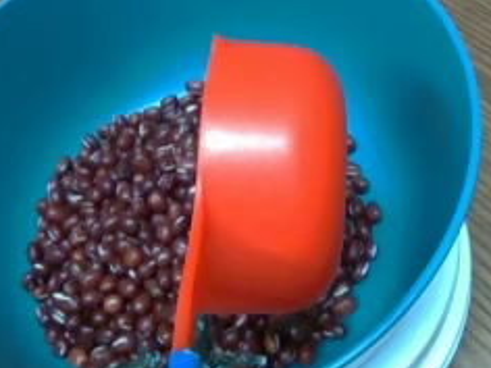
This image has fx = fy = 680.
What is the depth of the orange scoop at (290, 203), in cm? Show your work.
Real size: about 3.1 cm
Endpoints: (199, 193), (344, 210)
Apparent size = sqrt((344 - 199)^2 + (210 - 193)^2) = 146 px
Depth = focal length * real size / apparent size = 680 * 3.1 / 146 = 14.4 cm
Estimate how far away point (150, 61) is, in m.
0.265
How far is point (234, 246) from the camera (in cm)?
13.4
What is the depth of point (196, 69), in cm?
26.6
